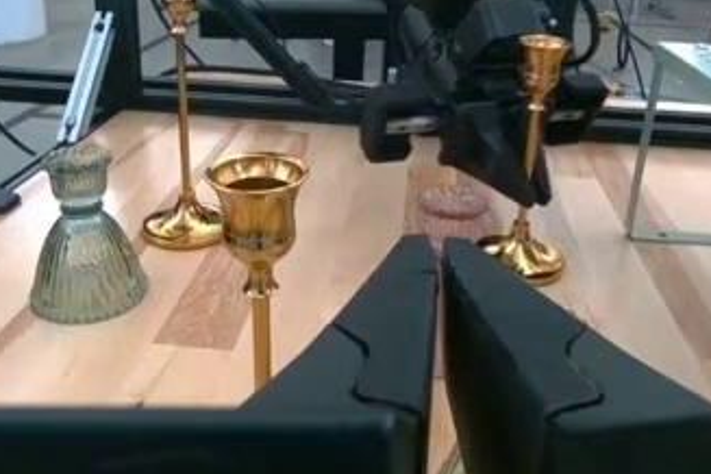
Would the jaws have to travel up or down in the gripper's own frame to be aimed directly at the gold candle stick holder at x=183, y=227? Down.
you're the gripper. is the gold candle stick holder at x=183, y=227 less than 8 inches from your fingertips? No.
